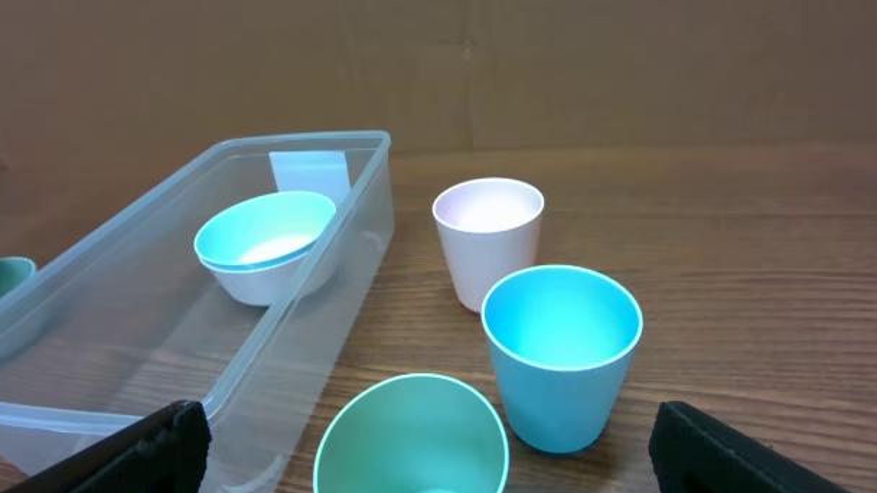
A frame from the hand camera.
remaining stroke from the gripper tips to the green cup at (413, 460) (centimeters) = 9.6
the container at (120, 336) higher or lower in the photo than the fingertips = higher
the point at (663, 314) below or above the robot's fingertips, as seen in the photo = above
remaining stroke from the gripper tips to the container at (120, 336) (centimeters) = 21.9
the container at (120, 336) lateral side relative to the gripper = left
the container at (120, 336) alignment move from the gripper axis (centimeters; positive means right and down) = (-22.8, 12.8)
